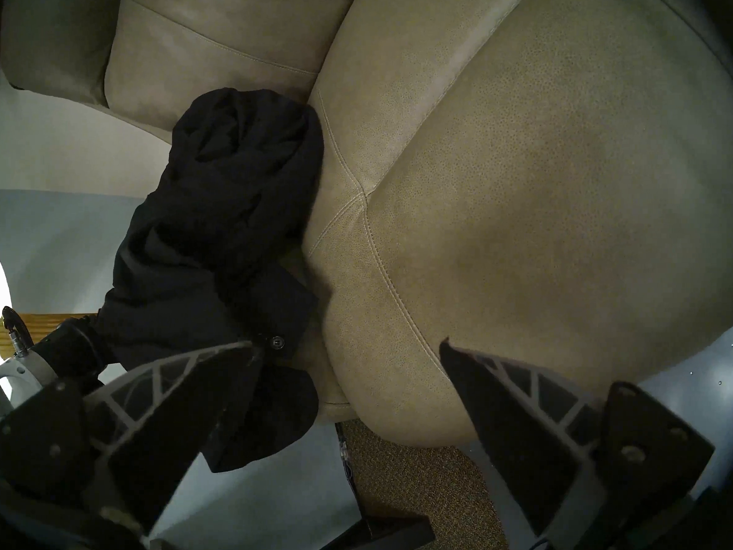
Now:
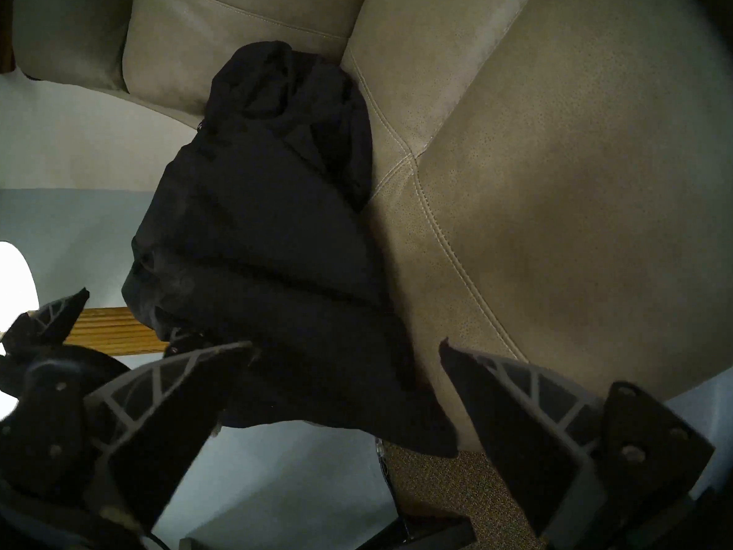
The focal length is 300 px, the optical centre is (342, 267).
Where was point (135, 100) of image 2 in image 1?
[115, 114]
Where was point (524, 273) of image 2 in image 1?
[439, 300]
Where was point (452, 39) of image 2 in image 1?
[398, 100]
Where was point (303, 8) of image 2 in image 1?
[277, 46]
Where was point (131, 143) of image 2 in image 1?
[106, 148]
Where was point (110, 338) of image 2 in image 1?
hidden
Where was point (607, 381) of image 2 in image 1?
hidden
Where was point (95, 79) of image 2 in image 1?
[79, 93]
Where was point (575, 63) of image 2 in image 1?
[484, 137]
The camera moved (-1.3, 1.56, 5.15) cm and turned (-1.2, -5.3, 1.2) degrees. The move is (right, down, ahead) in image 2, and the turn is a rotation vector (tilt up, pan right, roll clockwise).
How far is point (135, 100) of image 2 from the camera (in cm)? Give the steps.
Match in image 1: (115, 114)
Lens distortion: too large to triangulate
Depth by eye: about 54.8 cm
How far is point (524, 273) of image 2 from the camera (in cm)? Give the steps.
Match in image 1: (439, 300)
Lens distortion: too large to triangulate
Depth by eye: about 17.6 cm
